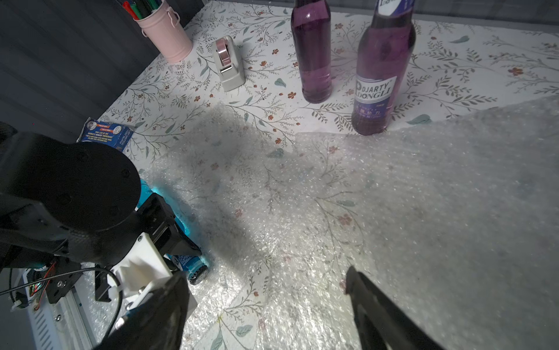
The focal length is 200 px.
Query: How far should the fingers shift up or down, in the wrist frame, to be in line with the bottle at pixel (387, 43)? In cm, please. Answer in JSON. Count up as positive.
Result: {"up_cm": 10.7}
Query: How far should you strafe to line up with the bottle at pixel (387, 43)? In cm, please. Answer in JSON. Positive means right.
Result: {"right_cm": 11.0}
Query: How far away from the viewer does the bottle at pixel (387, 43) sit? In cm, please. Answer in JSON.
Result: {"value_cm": 18.9}
